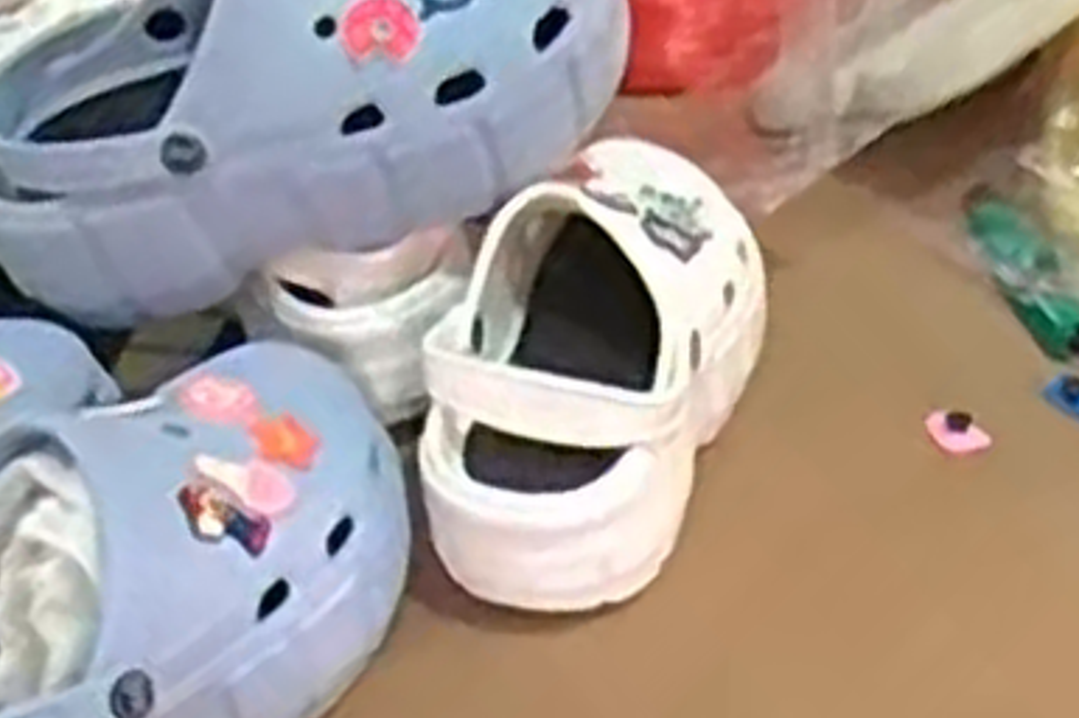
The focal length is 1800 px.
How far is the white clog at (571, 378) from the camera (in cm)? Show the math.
Edges: (681, 155), (478, 600)
Physical span ≈ 19.6 cm
Apparent span = √((681 − 478)² + (600 − 155)²) = 489 px
Depth = focal length × physical span ÷ apparent span = 1800 × 19.6 ÷ 489 = 72.1 cm
